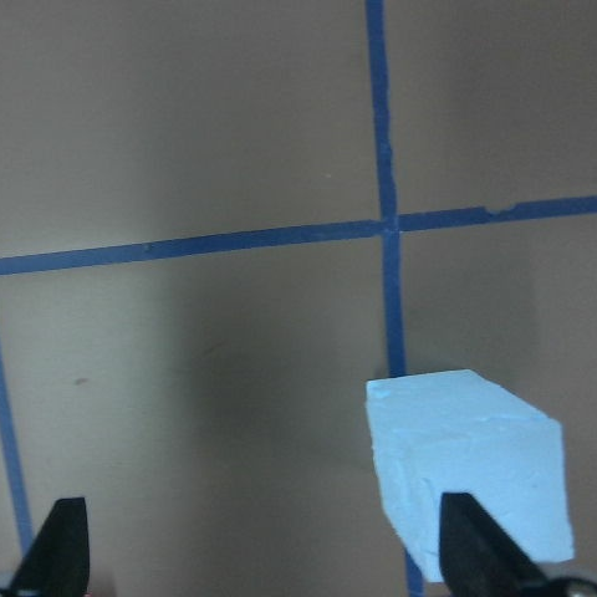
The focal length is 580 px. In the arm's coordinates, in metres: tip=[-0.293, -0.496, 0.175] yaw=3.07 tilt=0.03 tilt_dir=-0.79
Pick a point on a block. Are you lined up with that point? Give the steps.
Block: at (450, 432)
Going straight down, the gripper lands at: (244, 367)
Error right in the picture ≈ 0.086 m
Error up in the picture ≈ -0.009 m
Picture right, in the arm's axes = (cos(yaw), sin(yaw)) = (cos(3.07), sin(3.07)) = (-0.997, 0.072)
Picture up, in the arm's axes = (-sin(yaw), cos(yaw)) = (-0.072, -0.997)
Move = error right * picture right + error up * picture up = 0.086 * (-0.997, 0.072) + (-0.009) * (-0.072, -0.997) = (-0.085, 0.015) m
Target = tip + move = (-0.293, -0.496) + (-0.085, 0.015) = (-0.378, -0.481) m
Length of the move = sqrt((-0.085)^2 + 0.015^2) = 0.086 m
Lined up (within 0.02 m)? 0.086 >= 0.02, so no
